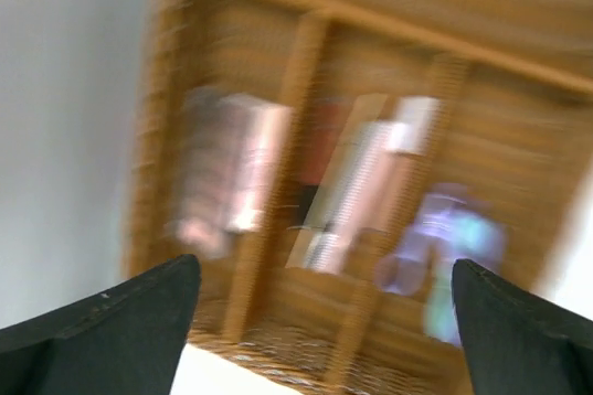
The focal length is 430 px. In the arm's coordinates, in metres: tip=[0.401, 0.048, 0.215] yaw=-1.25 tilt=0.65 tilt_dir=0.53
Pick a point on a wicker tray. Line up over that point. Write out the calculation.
Wicker tray: pixel (293, 24)
Going straight down, the gripper lands at: (371, 180)
Gap right in the image ~ -0.060 m
Gap up in the image ~ 0.113 m
Image right, in the arm's axes = (cos(yaw), sin(yaw)) = (cos(-1.25), sin(-1.25)) = (0.315, -0.949)
Image up, in the arm's axes = (-sin(yaw), cos(yaw)) = (0.949, 0.315)
Move = gap right * image right + gap up * image up = -0.060 * (0.315, -0.949) + 0.113 * (0.949, 0.315) = (0.088, 0.093) m
Target = tip + move = (0.401, 0.048) + (0.088, 0.093) = (0.489, 0.141) m
Length of the move = sqrt(0.088**2 + 0.093**2) = 0.128 m
Already lined up (within 0.02 m)? 0.128 >= 0.02, so no
